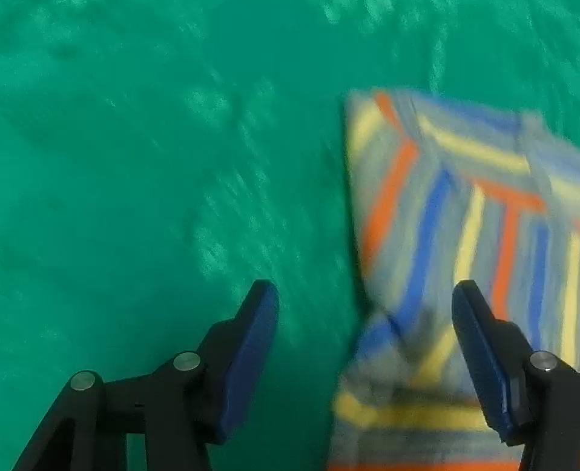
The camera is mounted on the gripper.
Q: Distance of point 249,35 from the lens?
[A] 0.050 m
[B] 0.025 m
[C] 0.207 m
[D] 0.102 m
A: [C]
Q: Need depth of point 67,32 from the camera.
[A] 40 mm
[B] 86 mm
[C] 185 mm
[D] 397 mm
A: [C]
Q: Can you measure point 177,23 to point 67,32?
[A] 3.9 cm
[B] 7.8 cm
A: [B]
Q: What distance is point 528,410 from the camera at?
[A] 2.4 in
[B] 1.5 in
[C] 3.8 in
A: [A]
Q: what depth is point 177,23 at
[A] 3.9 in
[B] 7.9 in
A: [B]
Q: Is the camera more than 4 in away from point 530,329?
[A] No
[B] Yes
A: [B]
